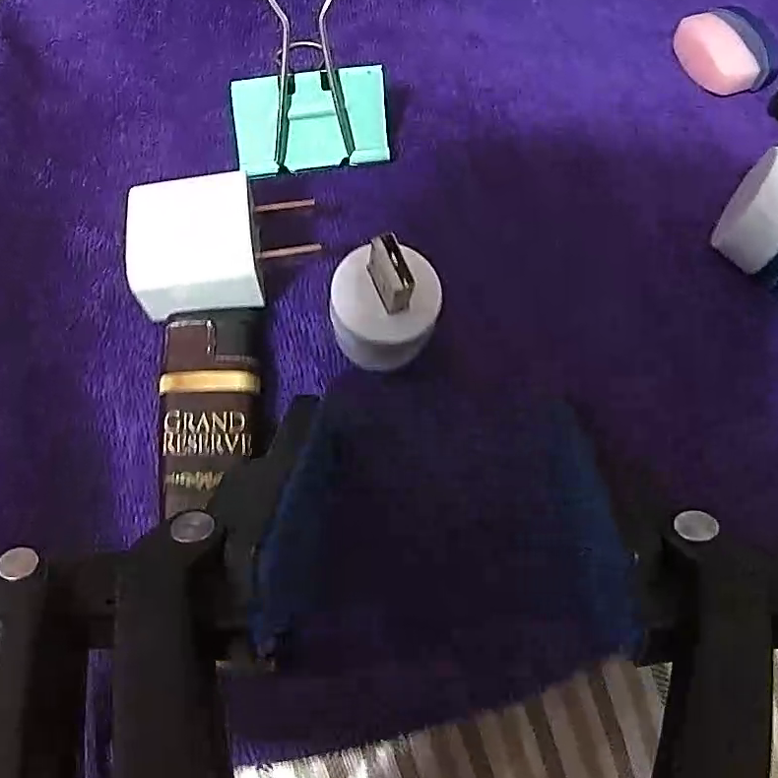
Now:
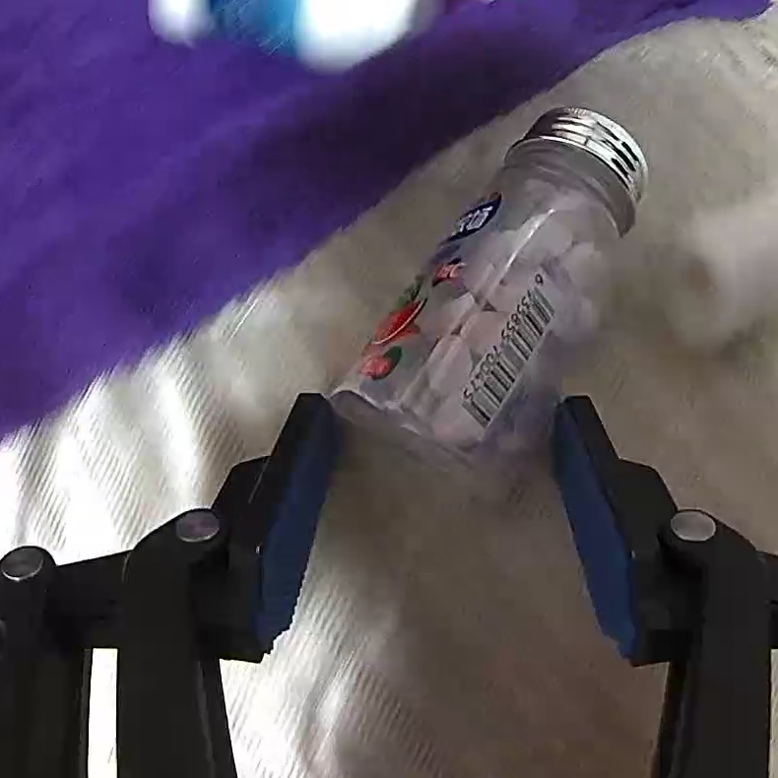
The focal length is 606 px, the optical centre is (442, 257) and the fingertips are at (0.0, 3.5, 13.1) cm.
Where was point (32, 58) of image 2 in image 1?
[487, 156]
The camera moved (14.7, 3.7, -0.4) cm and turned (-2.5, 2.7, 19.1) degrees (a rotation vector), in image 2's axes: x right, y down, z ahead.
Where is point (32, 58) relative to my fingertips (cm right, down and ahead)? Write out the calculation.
Same point in image 1: (487, 156)
Lens distortion: too large to triangulate
Depth by eye ≈ 17.4 cm
Right of the camera ≈ -14.9 cm
Down from the camera ≈ -7.2 cm
From the fingertips = (right, down, depth) − fingertips = (-14.9, -7.2, 17.4) − (0.0, 3.5, 13.1) = (-14.9, -10.7, 4.3) cm
If I closed now, would that point be between the fingertips? no
